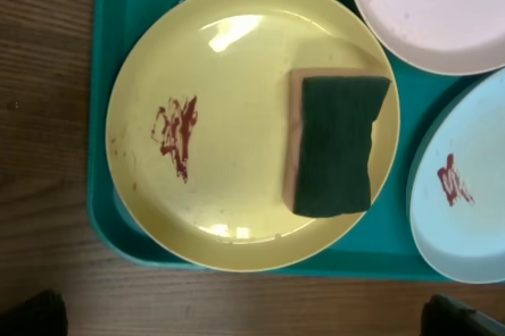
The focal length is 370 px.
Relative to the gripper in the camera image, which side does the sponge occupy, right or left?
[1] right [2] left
1
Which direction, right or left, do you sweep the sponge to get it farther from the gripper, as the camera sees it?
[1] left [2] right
2
